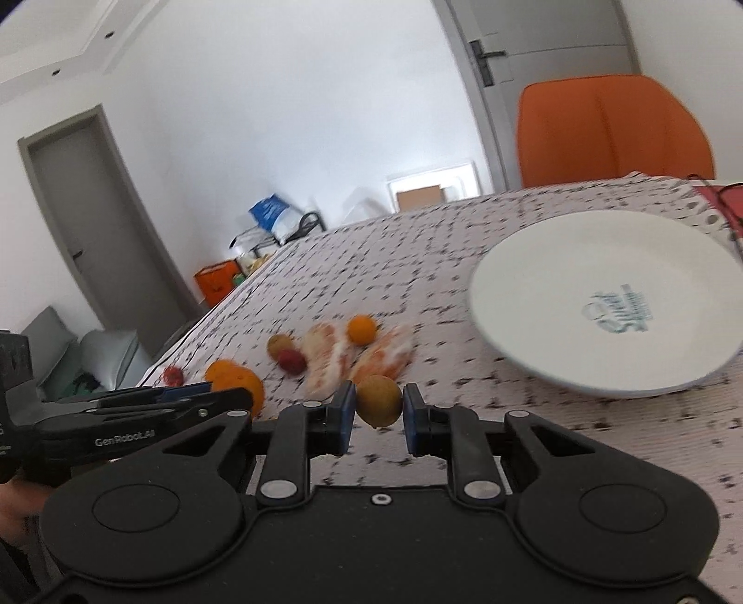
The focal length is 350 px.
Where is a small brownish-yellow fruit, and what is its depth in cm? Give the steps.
Location: (377, 395)
Opposite edges: (379, 375), (379, 427)
Apparent span = 427 - 375 = 52 px
Real span ≈ 2.0 cm
Depth = focal length · real span / apparent span = 350 · 2.0 / 52 = 13.5 cm
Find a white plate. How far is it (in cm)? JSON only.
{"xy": [617, 305], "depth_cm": 20.9}
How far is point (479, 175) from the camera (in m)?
1.602
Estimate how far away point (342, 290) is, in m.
0.380
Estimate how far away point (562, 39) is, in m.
1.049
